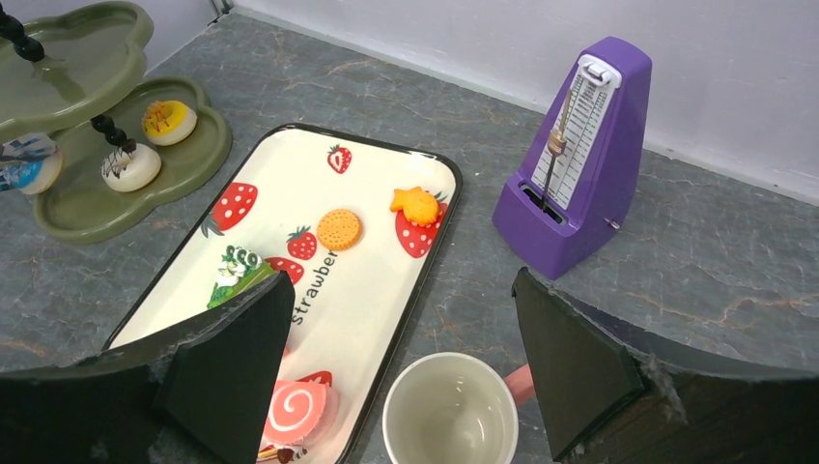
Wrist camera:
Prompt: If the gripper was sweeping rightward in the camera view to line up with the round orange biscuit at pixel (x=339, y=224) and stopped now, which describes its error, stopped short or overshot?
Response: overshot

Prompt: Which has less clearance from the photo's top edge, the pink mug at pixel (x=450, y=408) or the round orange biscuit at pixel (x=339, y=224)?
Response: the round orange biscuit

